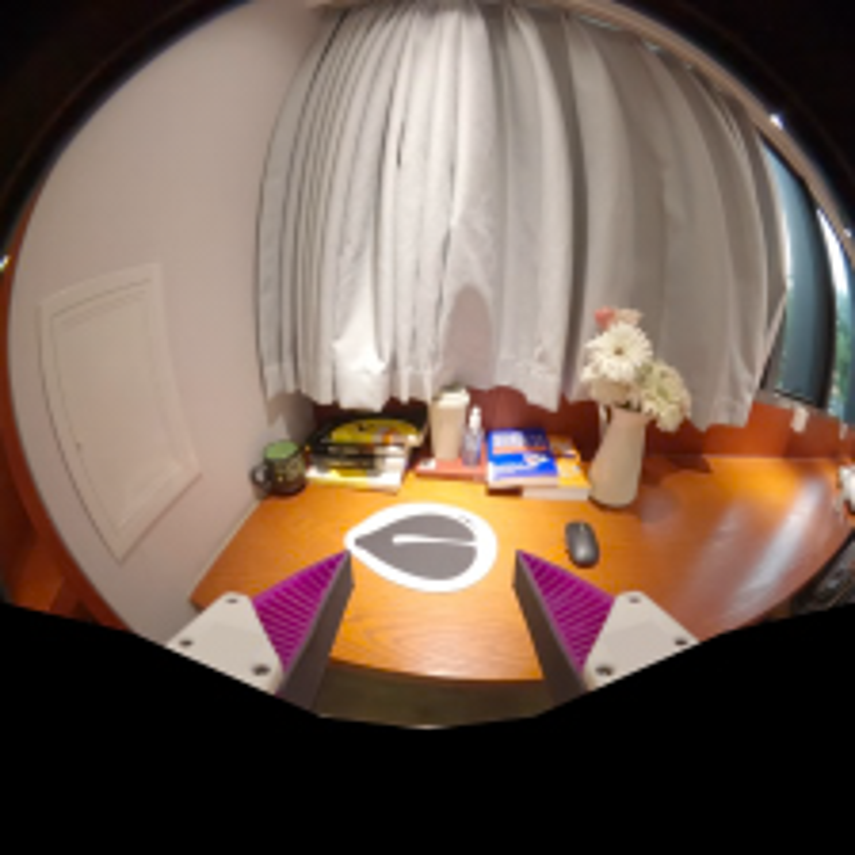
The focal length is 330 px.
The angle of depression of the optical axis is 27 deg.
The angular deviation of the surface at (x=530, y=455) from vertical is 83 deg.
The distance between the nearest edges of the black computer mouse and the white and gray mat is 12.5 cm.
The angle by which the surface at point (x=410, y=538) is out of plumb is 89 deg.
